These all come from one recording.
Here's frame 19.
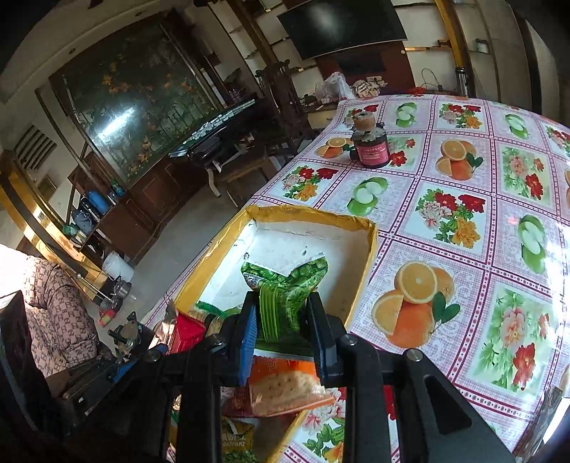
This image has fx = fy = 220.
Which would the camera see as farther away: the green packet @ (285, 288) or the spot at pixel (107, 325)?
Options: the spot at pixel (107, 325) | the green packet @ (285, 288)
the spot at pixel (107, 325)
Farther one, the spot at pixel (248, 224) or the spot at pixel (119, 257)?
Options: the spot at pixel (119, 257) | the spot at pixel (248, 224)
the spot at pixel (119, 257)
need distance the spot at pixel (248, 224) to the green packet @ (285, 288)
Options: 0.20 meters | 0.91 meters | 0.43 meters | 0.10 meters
0.20 meters
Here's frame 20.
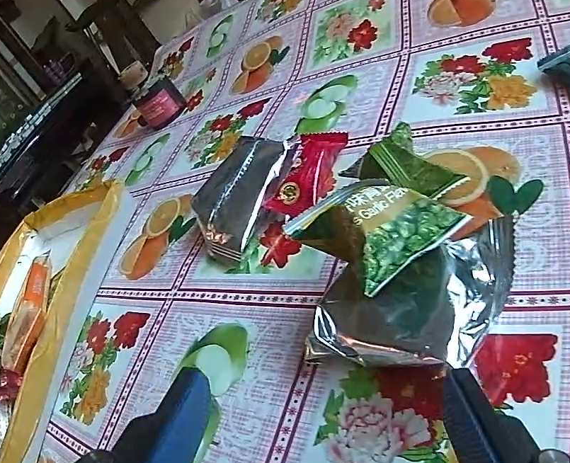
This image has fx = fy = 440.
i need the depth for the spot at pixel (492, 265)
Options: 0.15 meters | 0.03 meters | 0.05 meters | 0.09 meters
0.15 meters
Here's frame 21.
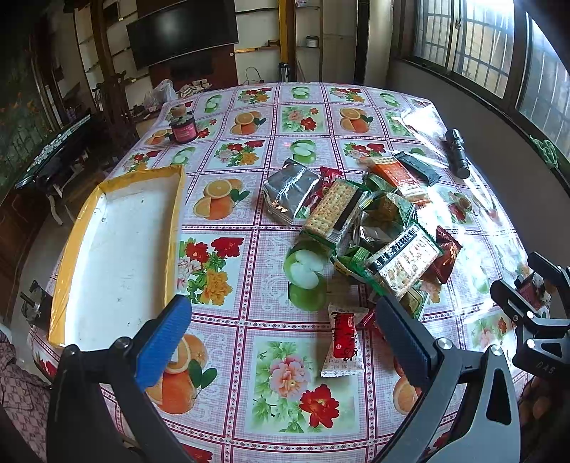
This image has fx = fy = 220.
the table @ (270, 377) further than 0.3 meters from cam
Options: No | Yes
No
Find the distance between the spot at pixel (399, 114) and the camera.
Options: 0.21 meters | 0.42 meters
0.42 meters
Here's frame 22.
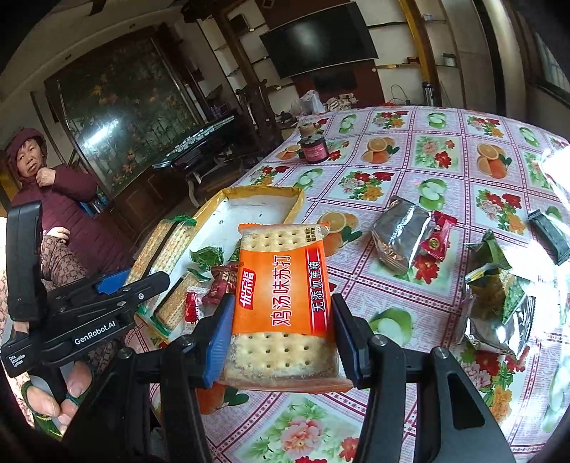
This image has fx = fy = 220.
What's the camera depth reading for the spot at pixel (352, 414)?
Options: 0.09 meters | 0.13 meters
0.13 meters
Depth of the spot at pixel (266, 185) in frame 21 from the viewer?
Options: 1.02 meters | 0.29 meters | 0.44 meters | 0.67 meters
0.29 meters
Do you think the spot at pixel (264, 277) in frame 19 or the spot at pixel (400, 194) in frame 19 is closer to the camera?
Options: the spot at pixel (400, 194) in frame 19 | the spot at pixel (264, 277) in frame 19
the spot at pixel (264, 277) in frame 19
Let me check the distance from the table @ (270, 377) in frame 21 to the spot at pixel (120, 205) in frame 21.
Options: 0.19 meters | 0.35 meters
0.35 meters
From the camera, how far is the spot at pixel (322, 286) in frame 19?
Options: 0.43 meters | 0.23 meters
0.23 meters
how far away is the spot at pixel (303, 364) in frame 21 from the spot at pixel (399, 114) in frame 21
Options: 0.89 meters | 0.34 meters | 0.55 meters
0.55 meters
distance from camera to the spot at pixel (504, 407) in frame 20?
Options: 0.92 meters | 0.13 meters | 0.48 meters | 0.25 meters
0.13 meters
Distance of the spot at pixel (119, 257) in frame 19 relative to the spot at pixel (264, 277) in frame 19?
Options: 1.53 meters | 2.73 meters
2.73 meters
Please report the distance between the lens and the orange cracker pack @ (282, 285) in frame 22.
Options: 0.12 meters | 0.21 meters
0.12 meters
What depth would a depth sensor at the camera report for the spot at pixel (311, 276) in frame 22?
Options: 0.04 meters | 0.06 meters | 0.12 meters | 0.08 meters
0.12 meters
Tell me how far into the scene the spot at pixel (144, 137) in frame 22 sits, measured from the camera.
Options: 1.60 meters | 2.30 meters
2.30 meters
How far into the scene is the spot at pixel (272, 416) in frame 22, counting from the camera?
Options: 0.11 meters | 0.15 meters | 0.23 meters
0.15 meters
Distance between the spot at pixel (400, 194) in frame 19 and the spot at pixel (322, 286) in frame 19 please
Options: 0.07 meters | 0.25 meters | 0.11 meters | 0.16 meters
0.16 meters
